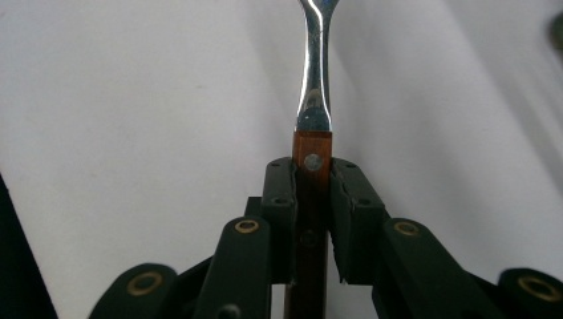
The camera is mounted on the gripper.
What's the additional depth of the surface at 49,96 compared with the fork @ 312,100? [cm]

approx. 5 centimetres

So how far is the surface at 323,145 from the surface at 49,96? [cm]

approx. 14 centimetres

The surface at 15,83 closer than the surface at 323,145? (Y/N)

N

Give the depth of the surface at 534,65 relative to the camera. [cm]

approx. 13 centimetres

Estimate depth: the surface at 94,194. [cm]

approx. 14 centimetres

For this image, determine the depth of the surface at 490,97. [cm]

approx. 13 centimetres

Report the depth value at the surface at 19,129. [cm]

approx. 14 centimetres

